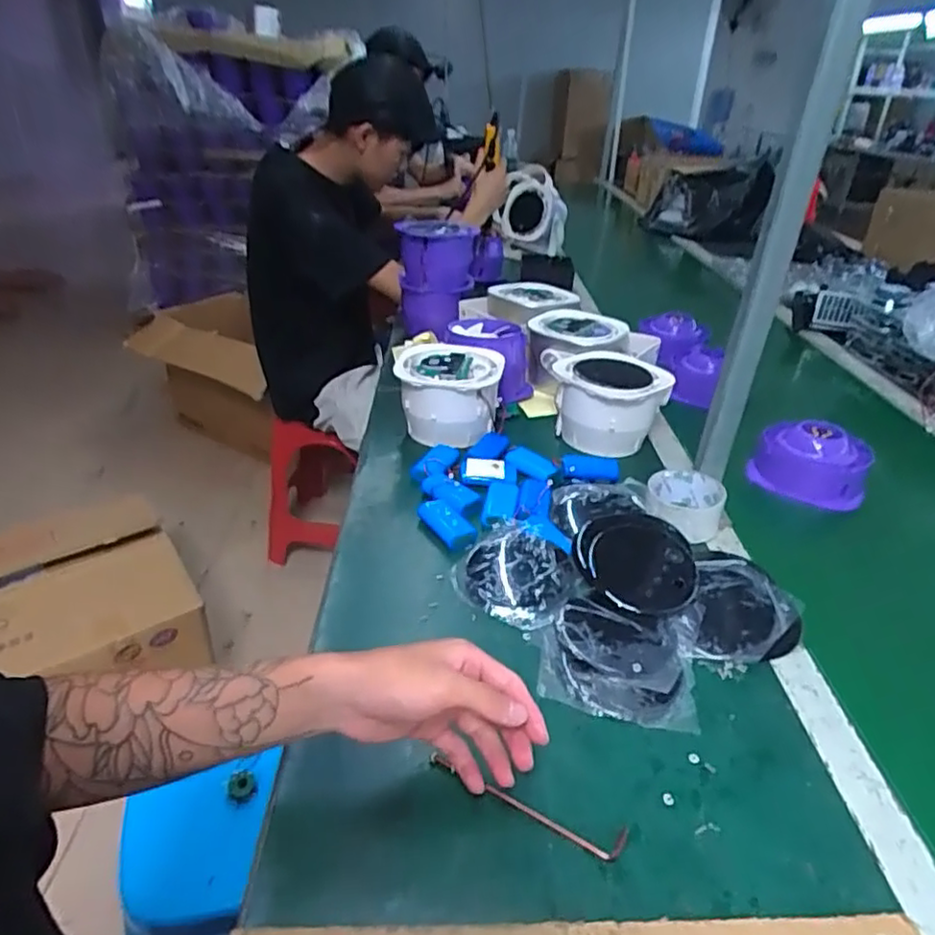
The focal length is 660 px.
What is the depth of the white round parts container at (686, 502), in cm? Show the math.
Endpoints: (644, 504), (725, 504)
Actual span ≈ 9.0 cm
Span in the image = 725 − 644 = 81 px
Distance from the camera = focal length × actual span ÷ span in the image = 660 × 9.0 ÷ 81 = 73.3 cm
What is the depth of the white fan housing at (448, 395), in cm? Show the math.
Endpoints: (392, 371), (503, 371)
Actual span ≈ 14.7 cm
Span in the image = 503 − 392 = 111 px
Distance from the camera = focal length × actual span ÷ span in the image = 660 × 14.7 ÷ 111 = 87.4 cm
